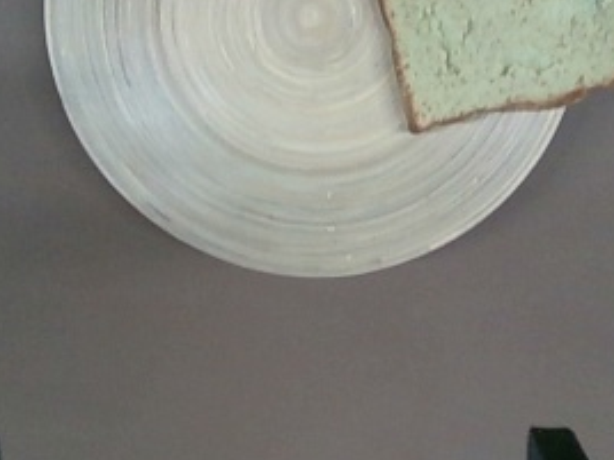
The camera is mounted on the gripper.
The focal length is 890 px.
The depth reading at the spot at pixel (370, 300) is 58 cm.
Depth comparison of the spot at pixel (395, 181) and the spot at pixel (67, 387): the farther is the spot at pixel (67, 387).
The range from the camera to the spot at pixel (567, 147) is 54 cm.
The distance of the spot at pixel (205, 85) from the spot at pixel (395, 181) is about 13 cm.
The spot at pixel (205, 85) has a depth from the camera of 53 cm.
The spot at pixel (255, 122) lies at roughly 53 cm from the camera.
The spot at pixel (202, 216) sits 54 cm from the camera.
